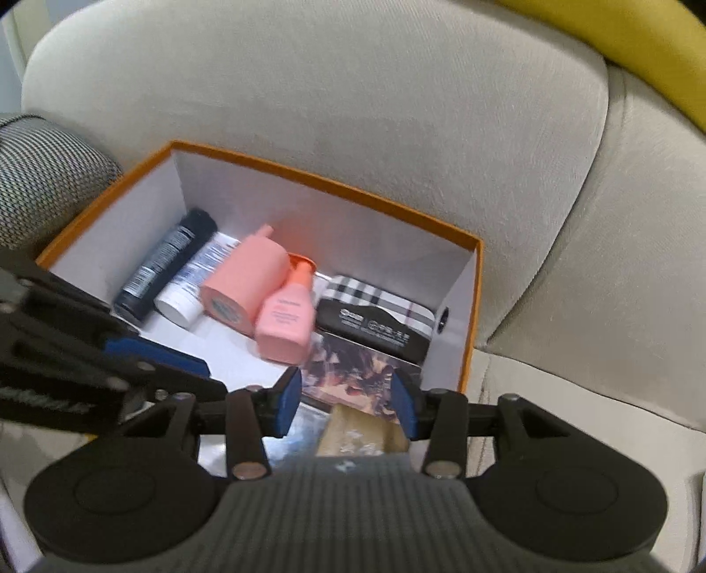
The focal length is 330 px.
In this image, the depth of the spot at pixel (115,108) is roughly 29cm.
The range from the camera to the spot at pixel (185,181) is 29cm.
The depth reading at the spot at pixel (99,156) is 31cm.
